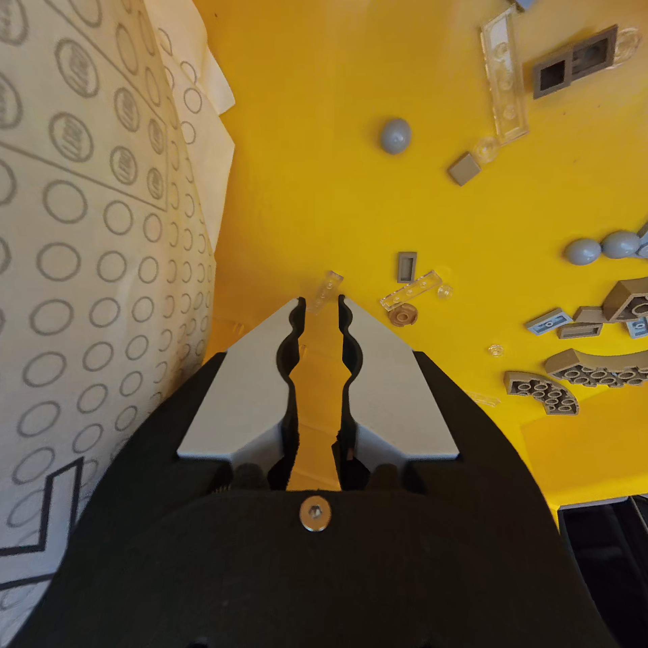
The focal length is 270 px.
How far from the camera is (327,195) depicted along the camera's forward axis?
115 mm

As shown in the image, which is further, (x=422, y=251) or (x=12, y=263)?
(x=422, y=251)

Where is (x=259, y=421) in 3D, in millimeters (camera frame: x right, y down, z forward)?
(-17, 26, 71)

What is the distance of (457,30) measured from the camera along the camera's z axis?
7.6 centimetres

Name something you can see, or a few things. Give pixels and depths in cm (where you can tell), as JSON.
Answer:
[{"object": "cream paper bag", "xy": [87, 245], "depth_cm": 4.5}, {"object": "small clear plate", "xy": [326, 291]}, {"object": "yellow bin", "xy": [315, 175], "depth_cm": 11.1}, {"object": "longer clear plate", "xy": [410, 290]}]

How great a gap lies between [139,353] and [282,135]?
9.2 cm

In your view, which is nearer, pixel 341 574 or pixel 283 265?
pixel 341 574

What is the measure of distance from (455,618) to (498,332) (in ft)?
0.454

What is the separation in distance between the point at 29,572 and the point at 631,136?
0.187 metres

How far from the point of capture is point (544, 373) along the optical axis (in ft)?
0.532

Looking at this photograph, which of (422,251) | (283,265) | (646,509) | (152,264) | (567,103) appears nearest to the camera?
(152,264)

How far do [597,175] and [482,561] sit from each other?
4.77 inches

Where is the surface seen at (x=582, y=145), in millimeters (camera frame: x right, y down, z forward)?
(83, -57, 88)

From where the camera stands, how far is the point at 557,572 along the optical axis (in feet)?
0.151

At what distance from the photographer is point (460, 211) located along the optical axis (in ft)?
0.358

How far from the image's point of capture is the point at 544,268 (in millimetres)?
118

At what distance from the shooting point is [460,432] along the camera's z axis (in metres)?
0.068

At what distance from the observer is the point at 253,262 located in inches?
5.82
